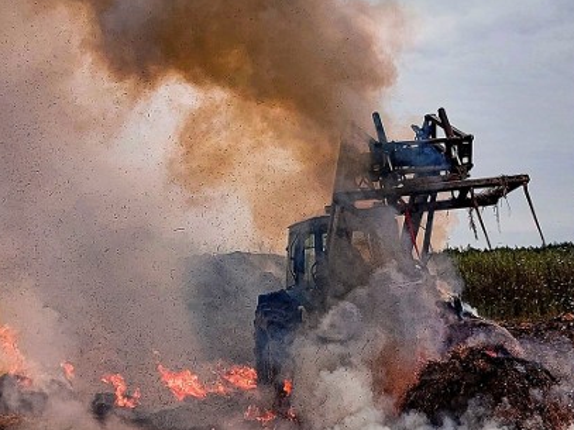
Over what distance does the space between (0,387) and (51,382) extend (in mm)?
1161

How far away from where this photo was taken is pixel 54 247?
18473mm

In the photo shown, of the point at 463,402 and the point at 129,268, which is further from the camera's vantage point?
the point at 129,268

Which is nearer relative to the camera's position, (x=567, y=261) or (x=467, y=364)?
(x=467, y=364)

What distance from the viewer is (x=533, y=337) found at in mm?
23131

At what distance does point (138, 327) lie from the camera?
18.4 meters

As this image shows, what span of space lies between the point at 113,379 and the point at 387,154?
28.0 feet

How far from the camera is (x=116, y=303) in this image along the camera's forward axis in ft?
61.1

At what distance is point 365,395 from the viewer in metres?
9.72

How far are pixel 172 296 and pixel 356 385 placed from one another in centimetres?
1119

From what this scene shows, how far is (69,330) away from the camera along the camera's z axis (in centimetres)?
1729

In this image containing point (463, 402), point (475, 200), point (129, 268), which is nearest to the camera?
point (463, 402)

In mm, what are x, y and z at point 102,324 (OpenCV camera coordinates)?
(-4776, 2846, 17957)

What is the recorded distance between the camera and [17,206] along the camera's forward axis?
727 inches

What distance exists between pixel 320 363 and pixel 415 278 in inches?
79.1

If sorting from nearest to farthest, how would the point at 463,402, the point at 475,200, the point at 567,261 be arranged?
the point at 463,402, the point at 475,200, the point at 567,261

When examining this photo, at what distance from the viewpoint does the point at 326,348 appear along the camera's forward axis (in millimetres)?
10462

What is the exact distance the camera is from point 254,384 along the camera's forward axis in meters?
15.1

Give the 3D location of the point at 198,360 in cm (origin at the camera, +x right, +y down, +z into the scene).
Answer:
(-231, 377, 1813)

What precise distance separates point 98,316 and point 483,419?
11.6m

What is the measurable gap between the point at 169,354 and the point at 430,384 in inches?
390

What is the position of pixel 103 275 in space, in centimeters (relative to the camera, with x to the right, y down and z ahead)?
(-499, 166, 1893)
